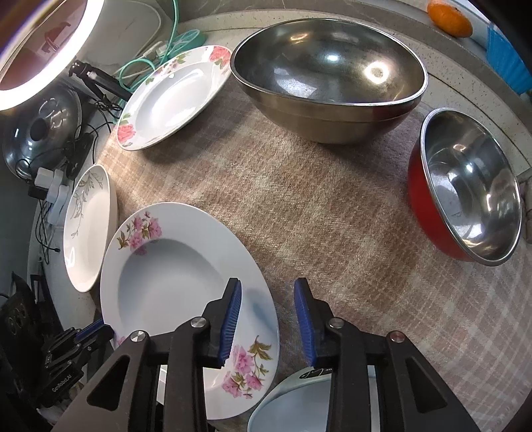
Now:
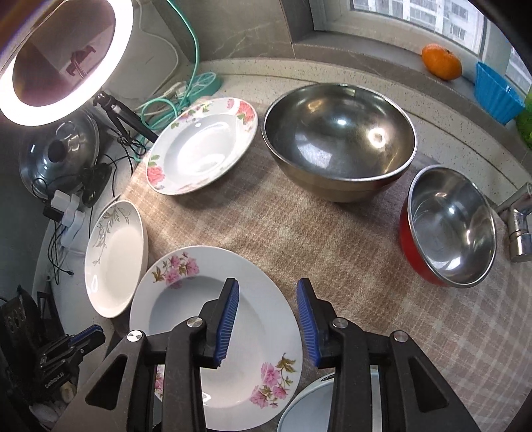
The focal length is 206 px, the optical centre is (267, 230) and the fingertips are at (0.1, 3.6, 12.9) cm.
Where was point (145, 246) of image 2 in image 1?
[112, 210]
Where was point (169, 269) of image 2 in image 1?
[132, 233]
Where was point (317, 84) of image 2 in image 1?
[302, 20]
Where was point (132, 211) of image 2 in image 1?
[103, 175]
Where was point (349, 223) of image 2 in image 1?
[344, 171]
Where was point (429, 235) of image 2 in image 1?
[443, 194]
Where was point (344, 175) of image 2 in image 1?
[336, 101]
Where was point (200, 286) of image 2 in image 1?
[166, 251]
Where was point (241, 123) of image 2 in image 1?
[218, 68]
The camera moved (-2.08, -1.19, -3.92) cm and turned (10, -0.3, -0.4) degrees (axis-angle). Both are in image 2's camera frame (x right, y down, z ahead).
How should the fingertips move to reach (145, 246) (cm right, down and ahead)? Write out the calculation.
Match in image 1: (112, 210)
Lens distortion: too large to triangulate
Estimated depth ~ 22.2 cm
Right of the camera ~ -15.1 cm
Down from the camera ~ 1.9 cm
From the fingertips = (right, down, depth) - fingertips = (-15.1, 1.9, 22.2) - (0.1, 3.6, 12.9) = (-15.2, -1.7, 9.3) cm
Between the fingers? no
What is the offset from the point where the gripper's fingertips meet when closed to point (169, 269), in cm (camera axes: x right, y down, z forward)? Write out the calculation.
Match in image 1: (132, 233)
Lens distortion: too large to triangulate
Estimated depth ~ 20.3 cm
Right of the camera ~ -10.7 cm
Down from the camera ~ 4.2 cm
From the fingertips = (right, down, depth) - fingertips = (-10.7, 4.2, 20.3) - (0.1, 3.6, 12.9) = (-10.8, 0.6, 7.4) cm
Between the fingers? no
